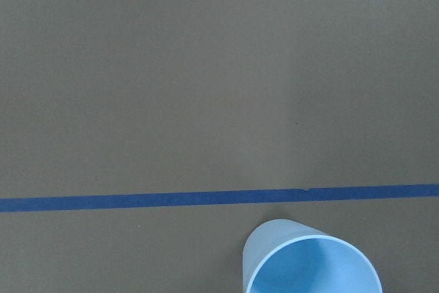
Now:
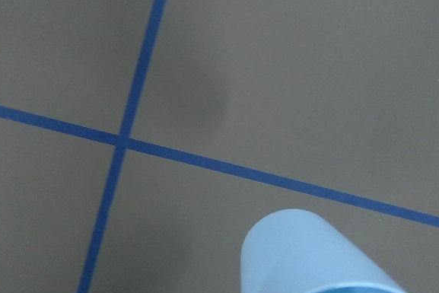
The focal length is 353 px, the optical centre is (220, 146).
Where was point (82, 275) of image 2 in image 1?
out of view
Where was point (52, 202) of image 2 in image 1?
[410, 276]
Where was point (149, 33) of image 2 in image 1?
out of view
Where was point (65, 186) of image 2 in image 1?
[419, 255]
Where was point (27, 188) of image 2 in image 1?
[381, 269]
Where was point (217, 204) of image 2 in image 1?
out of view
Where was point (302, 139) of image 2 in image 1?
out of view
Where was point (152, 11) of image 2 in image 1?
out of view
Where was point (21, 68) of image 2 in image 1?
[351, 142]
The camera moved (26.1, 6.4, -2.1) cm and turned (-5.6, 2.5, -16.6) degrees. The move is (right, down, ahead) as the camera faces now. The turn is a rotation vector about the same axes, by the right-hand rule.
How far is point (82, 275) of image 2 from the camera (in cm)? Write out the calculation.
Same point in image 1: out of view, so can't triangulate
Estimated depth ≈ 33.2 cm
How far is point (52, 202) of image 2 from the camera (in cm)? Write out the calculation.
Same point in image 1: (410, 276)
Lens distortion: small
Corrected for the turn = (410, 276) rotated by (5.6, -2.5, 16.6) degrees = (347, 280)
Disparity in x = 347 - 52 = 295 px
Pixels from centre = 347 - 220 = 127 px
Depth = (focal length * move right - pixels from centre * move ahead) / disparity = (353 * 26.1 - 127 * (-2.1)) / 295 = (9213.3 - (-266.7)) / 295 = 9480 / 295 = 32.1 cm
